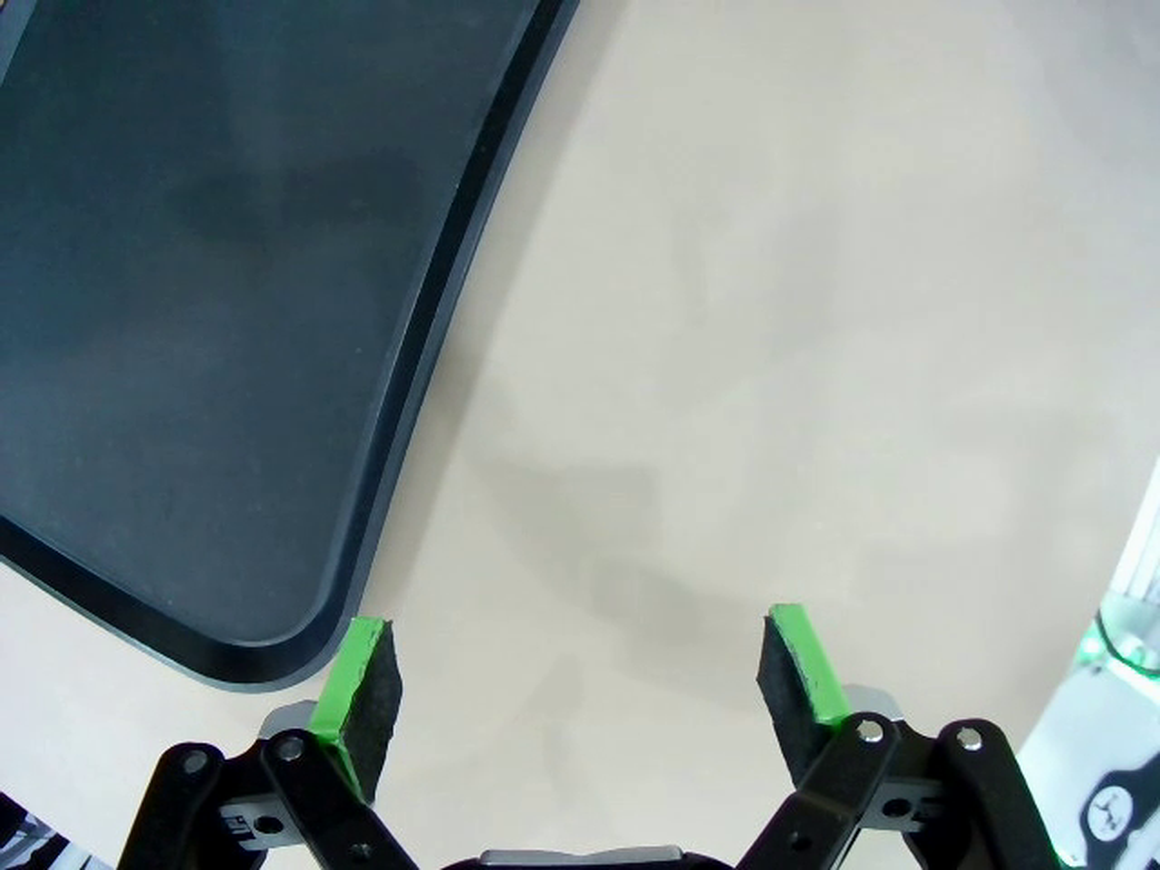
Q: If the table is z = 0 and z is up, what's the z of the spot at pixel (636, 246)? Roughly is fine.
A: 0 inches
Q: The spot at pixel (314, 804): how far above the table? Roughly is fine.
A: 6 inches
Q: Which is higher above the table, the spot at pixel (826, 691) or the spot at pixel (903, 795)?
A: The spot at pixel (903, 795)
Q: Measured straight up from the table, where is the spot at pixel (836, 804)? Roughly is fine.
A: 6 inches
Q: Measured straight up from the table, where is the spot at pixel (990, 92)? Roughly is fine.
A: 0 inches
